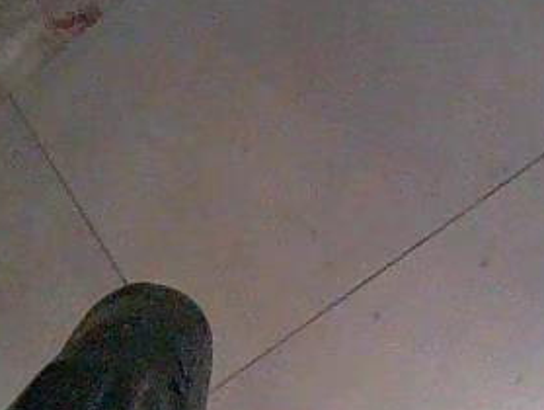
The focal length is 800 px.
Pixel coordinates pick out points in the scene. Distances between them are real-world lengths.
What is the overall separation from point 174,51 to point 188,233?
166 millimetres

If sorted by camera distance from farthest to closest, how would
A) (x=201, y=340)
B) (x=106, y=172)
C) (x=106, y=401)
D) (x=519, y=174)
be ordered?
(x=106, y=172)
(x=519, y=174)
(x=201, y=340)
(x=106, y=401)

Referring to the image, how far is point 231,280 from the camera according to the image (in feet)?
2.325

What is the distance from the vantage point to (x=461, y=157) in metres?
0.645

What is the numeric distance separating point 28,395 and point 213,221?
64.5cm

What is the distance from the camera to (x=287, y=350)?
684 mm

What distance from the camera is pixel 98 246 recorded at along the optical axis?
0.762 meters

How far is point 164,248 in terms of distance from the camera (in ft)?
2.413

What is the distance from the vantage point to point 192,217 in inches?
28.68

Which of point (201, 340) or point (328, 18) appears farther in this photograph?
point (328, 18)

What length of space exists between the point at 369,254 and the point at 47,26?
0.384 metres

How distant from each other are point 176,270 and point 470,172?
27.8 centimetres

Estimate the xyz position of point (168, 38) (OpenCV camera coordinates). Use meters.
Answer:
(-0.091, -0.150, 0.757)

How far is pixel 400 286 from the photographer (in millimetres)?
653

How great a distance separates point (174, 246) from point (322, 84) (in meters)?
0.197

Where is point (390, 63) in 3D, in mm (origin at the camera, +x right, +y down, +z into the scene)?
(101, -119, 674)

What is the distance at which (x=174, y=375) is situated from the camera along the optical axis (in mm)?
86

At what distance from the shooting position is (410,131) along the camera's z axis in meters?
0.662

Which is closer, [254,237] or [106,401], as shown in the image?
[106,401]

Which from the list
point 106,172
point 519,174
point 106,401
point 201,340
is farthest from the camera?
point 106,172

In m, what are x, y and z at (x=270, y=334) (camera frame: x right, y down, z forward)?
(-0.001, 0.113, 0.691)

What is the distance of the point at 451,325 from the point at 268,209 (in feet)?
0.621
